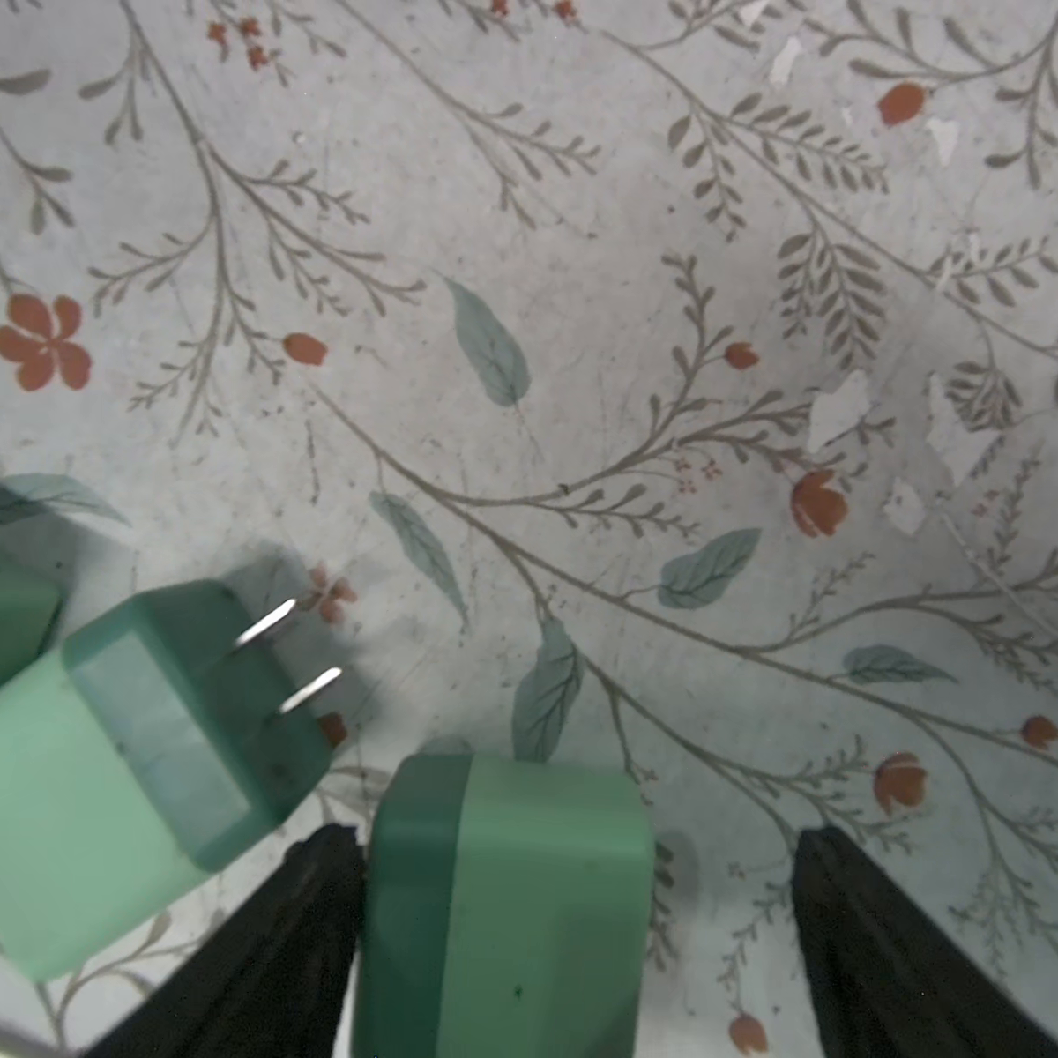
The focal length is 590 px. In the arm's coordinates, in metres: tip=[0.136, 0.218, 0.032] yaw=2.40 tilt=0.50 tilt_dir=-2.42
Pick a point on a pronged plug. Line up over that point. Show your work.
Pronged plug: pixel (85, 778)
Where the gripper would land: (587, 794)
Gap right in the picture ≈ -0.077 m
Gap up in the picture ≈ 0.014 m
Picture right, in the arm's axes = (cos(yaw), sin(yaw)) = (cos(2.40), sin(2.40)) = (-0.737, 0.675)
Picture up, in the arm's axes = (-sin(yaw), cos(yaw)) = (-0.675, -0.737)
Move = gap right × picture right + gap up × picture up = -0.077 × (-0.737, 0.675) + 0.014 × (-0.675, -0.737) = (0.047, -0.062) m
Goal = tip + move = (0.136, 0.218) + (0.047, -0.062) = (0.183, 0.156) m
Distance to move = √(0.047² + (-0.062)²) = 0.078 m
Lined up before moving (within 0.02 m)? 0.078 ≥ 0.02, so no
